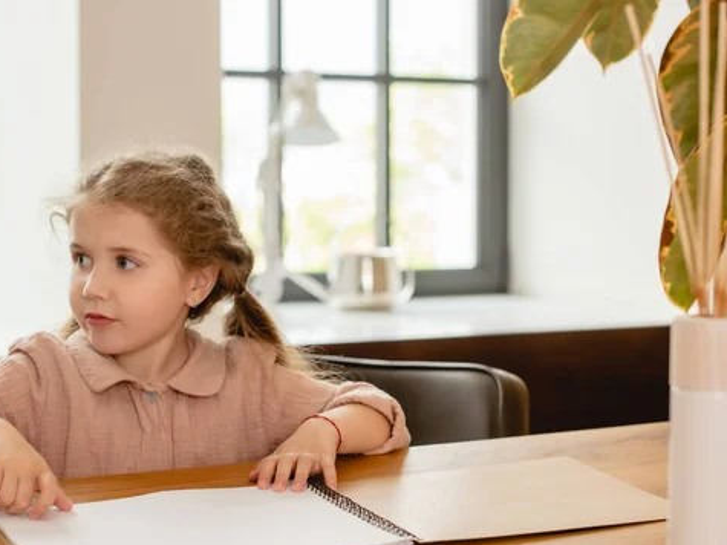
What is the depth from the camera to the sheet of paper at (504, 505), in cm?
169.9
